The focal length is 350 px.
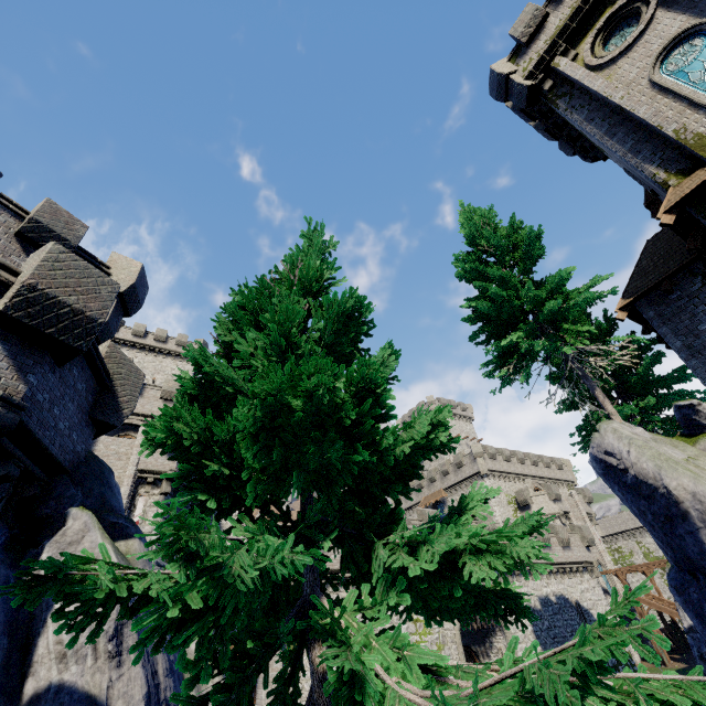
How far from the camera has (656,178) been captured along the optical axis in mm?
11602

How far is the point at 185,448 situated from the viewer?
11.4ft

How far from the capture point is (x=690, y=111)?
11031 millimetres

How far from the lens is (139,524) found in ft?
67.7

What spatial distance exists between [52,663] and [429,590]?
16.7 feet

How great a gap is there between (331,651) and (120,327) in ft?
167

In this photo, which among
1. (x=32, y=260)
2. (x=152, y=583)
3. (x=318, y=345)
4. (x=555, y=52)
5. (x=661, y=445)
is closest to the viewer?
(x=152, y=583)

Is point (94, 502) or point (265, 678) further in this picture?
point (94, 502)

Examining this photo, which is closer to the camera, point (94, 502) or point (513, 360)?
point (94, 502)

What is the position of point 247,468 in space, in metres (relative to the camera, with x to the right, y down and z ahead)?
(-1.15, 1.26, 3.87)

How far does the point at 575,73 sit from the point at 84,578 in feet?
69.2

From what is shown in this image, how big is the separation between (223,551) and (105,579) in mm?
669

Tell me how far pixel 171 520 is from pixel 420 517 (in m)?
29.3

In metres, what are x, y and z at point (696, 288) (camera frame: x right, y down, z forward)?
(11.92, -2.24, 12.24)

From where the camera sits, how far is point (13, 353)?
6078 millimetres

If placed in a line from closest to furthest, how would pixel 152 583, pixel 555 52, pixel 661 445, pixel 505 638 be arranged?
pixel 152 583
pixel 661 445
pixel 555 52
pixel 505 638

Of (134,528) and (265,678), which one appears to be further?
(134,528)

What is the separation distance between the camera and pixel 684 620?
38.3 ft

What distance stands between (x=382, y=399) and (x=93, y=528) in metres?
6.16

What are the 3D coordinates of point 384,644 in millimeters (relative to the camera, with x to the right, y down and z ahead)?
(247, 2294, 2775)

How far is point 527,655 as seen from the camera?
2.41 m

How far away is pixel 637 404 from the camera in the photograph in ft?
46.0

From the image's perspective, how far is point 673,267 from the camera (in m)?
12.7
